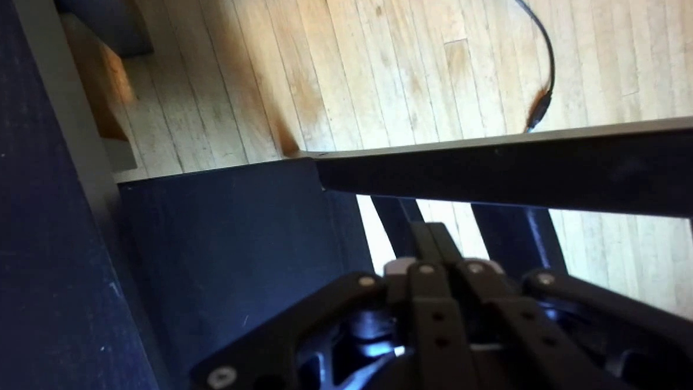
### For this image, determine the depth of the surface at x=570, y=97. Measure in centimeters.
112.4

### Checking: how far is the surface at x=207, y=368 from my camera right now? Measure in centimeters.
8.8

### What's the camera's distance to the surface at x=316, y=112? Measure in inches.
36.8

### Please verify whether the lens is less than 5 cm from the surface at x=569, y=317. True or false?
false

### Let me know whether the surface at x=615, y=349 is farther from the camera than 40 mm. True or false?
true

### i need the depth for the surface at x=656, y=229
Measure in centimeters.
129.4

